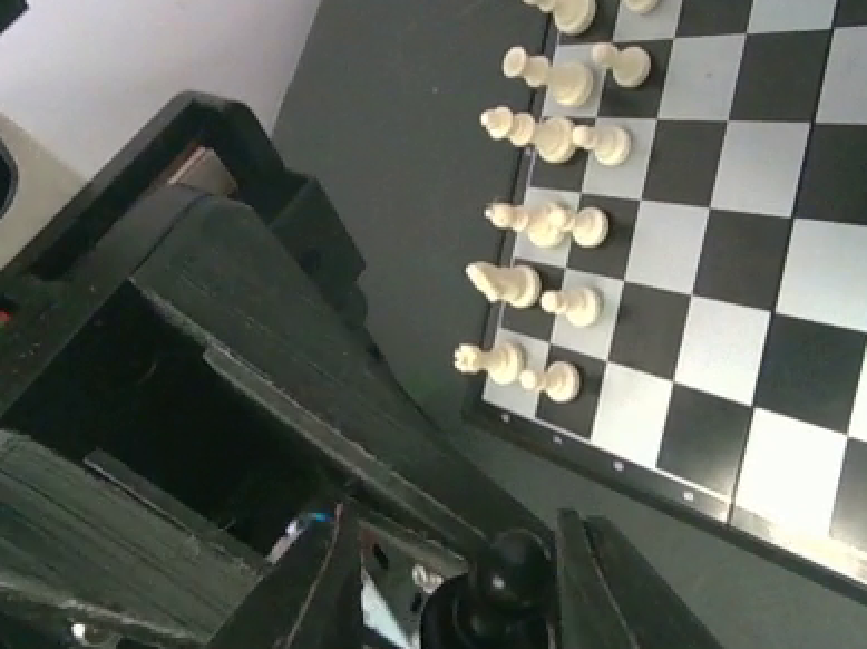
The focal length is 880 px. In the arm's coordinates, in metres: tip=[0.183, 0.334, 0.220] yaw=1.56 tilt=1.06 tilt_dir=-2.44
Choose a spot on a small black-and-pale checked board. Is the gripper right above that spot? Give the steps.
Small black-and-pale checked board: at (805, 366)
Where the gripper would land: (475, 559)
Offset right in the picture ~ -0.062 m, ignoring height (the point only appears right of the landing spot because of the viewpoint)
Offset up in the picture ~ 0.046 m
Picture right, in the arm's axes = (cos(yaw), sin(yaw)) = (cos(1.56), sin(1.56)) = (0.011, 1.000)
Picture up, in the arm's axes = (-sin(yaw), cos(yaw)) = (-1.000, 0.011)
Move = offset right * picture right + offset up * picture up = -0.062 * (0.011, 1.000) + 0.046 * (-1.000, 0.011) = (-0.047, -0.061) m
New position = tip + move = (0.183, 0.334) + (-0.047, -0.061) = (0.136, 0.273) m
Length of the move = sqrt((-0.047)**2 + (-0.061)**2) = 0.077 m
Lined up (within 0.02 m)? 0.077 >= 0.02, so no
